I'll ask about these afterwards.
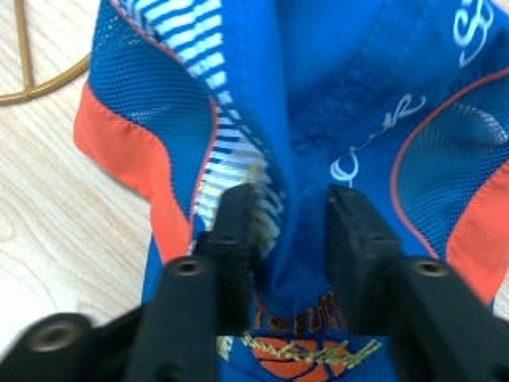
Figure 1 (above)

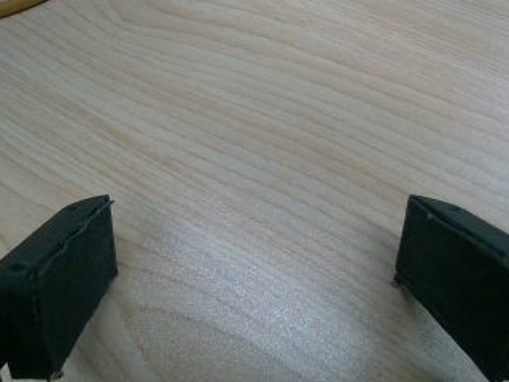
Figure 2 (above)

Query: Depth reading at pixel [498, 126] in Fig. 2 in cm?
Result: 13.3 centimetres.
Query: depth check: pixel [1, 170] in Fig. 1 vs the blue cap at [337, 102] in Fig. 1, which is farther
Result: Pixel [1, 170] in Fig. 1.
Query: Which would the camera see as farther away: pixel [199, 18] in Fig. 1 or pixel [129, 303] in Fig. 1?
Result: Pixel [129, 303] in Fig. 1.
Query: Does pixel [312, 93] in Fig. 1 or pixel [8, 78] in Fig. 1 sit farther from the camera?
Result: Pixel [8, 78] in Fig. 1.
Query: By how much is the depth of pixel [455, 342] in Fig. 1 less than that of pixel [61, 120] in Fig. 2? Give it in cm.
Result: 7.3 centimetres.
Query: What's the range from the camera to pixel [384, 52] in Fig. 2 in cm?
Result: 14.8 centimetres.
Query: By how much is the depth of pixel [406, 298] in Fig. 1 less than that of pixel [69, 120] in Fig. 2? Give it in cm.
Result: 6.0 centimetres.
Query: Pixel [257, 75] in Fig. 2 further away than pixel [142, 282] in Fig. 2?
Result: Yes.
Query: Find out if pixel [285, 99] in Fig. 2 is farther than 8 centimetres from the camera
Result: Yes.
